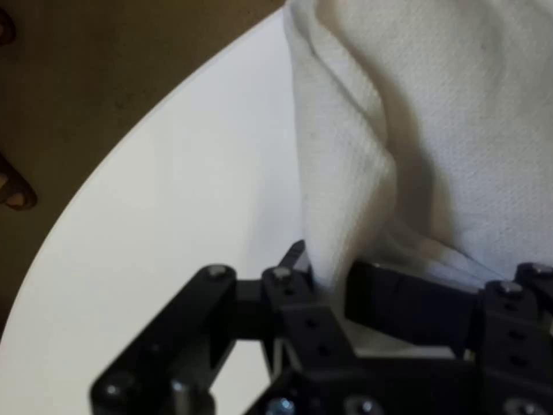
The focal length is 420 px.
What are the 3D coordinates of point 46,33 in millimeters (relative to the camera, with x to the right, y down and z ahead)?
(-567, -429, 1009)

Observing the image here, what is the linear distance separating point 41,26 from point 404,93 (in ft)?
3.75

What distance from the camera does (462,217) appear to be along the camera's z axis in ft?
0.49

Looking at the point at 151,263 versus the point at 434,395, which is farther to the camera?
the point at 151,263

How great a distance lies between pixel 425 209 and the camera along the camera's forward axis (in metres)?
0.15

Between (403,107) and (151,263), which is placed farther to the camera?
(151,263)

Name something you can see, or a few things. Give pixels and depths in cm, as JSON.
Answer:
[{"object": "cloth", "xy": [500, 144], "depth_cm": 14.0}]

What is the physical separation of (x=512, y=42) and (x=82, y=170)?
3.651ft

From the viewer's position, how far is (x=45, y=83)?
1046mm

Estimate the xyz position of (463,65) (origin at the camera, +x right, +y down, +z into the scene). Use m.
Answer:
(0.057, -0.044, 0.135)

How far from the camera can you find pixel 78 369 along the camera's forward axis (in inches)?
9.89

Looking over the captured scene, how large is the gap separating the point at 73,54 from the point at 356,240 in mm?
1082

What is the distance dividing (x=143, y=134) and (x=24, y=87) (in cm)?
108.7

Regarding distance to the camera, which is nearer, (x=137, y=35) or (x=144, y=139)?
(x=144, y=139)

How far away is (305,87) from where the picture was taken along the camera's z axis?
0.14 meters

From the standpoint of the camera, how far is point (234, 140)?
0.19m

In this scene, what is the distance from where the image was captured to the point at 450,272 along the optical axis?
152 mm

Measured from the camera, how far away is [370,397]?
77 mm
